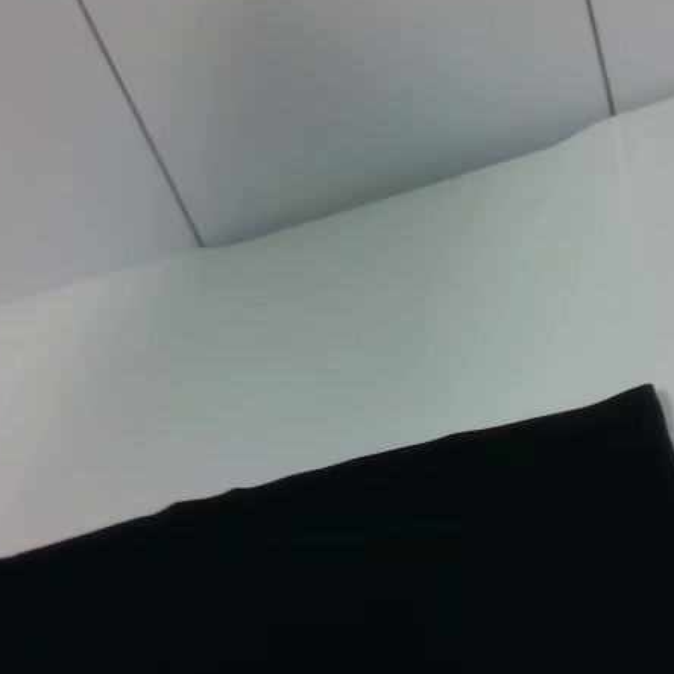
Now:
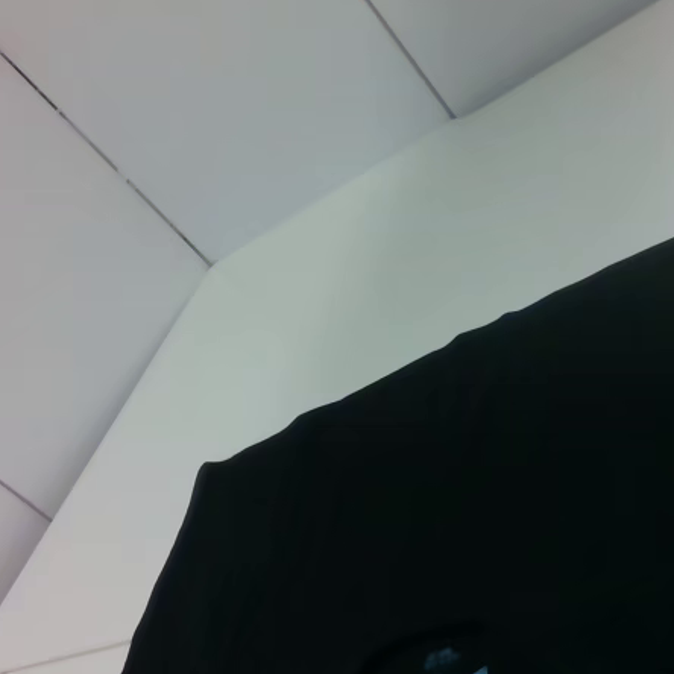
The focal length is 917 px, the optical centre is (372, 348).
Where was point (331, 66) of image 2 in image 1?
[79, 159]
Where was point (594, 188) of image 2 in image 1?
[350, 364]
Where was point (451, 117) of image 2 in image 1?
[202, 245]
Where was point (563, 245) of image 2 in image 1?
[311, 420]
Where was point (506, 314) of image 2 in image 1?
[233, 490]
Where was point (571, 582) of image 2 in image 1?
out of view
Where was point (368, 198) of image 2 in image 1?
[92, 309]
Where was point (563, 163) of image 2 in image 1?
[319, 327]
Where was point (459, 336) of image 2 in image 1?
[175, 504]
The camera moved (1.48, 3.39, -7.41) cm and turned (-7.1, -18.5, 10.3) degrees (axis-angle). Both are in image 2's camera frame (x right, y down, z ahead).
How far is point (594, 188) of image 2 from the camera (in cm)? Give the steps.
Match in image 1: (350, 364)
Lens distortion: small
Corrected for the turn = (350, 364) rotated by (7.1, 18.5, -10.3) degrees = (647, 224)
Parallax in x = 647 − 594 = 53 px
Pixels from centre = 647 − 372 = 275 px
Depth = (focal length × move right − pixels from centre × move ahead) / parallax = (917 × 1.48 − 275 × (-7.41)) / 53 = (1357.16 − (-2037.75)) / 53 = 3394.91 / 53 = 64.1 cm
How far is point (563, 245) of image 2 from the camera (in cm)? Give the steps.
Match in image 1: (311, 420)
Lens distortion: small
Corrected for the turn = (311, 420) rotated by (7.1, 18.5, -10.3) degrees = (615, 289)
Parallax in x = 615 − 563 = 52 px
Pixels from centre = 615 − 372 = 243 px
Depth = (focal length × move right − pixels from centre × move ahead) / parallax = (917 × 1.48 − 243 × (-7.41)) / 52 = (1357.16 − (-1800.63)) / 52 = 3157.79 / 52 = 60.7 cm
